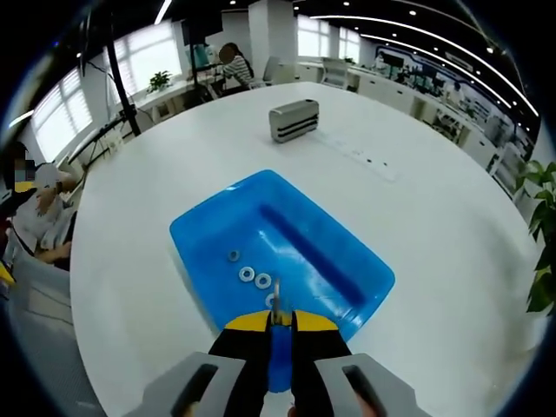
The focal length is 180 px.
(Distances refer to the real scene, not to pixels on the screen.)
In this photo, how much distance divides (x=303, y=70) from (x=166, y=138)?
2.928 metres

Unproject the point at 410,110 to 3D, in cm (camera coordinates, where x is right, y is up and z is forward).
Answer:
(153.0, 131.3, 144.4)

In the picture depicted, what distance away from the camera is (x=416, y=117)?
172.0cm

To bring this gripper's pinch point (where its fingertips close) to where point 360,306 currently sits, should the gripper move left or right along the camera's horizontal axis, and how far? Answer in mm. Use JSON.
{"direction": "right", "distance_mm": 69}

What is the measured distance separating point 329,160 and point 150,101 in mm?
1961

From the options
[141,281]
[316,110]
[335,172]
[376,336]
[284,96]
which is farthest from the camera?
[284,96]

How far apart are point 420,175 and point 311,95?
52.3cm

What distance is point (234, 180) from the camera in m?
0.263

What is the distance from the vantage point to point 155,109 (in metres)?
1.346

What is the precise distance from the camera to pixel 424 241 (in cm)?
18.7

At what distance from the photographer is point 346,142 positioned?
33.1 centimetres

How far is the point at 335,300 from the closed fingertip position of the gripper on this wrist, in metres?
0.057

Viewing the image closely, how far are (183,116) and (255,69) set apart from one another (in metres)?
1.714

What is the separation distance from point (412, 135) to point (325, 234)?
0.486m

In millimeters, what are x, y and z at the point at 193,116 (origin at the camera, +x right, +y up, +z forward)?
(-286, 349, 485)

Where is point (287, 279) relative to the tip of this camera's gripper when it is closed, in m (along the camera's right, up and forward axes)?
(0.003, 0.008, 0.044)

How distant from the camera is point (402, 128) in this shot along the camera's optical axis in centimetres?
41.5

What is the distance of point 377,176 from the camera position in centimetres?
26.3

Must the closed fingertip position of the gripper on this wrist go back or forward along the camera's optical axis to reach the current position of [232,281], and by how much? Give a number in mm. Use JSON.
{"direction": "forward", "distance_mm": 42}

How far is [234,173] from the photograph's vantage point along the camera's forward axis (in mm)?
273

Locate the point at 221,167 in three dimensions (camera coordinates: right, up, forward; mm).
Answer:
(-98, 92, 285)

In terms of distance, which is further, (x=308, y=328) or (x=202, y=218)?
(x=202, y=218)

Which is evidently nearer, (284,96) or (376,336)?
(376,336)

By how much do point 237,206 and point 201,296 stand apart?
0.346 feet

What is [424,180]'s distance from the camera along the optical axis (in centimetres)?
26.3

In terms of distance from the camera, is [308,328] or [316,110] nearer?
[308,328]

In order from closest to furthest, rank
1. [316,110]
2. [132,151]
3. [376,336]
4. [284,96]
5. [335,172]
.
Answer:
[376,336]
[335,172]
[316,110]
[132,151]
[284,96]
